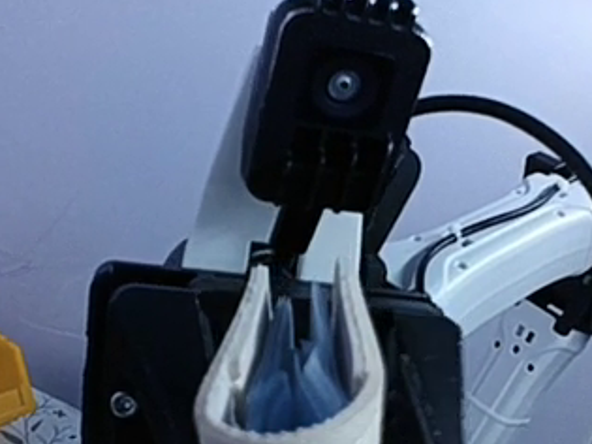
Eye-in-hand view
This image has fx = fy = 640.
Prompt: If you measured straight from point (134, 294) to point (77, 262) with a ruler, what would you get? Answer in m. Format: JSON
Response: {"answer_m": 0.619}

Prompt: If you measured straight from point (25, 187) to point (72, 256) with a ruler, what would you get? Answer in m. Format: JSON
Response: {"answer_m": 0.102}

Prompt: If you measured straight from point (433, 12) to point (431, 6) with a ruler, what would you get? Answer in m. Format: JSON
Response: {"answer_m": 0.007}

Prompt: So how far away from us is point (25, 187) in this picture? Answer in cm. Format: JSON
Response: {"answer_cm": 71.9}

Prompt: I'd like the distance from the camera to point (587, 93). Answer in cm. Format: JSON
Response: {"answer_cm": 66.3}

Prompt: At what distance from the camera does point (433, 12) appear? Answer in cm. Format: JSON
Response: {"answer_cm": 66.3}

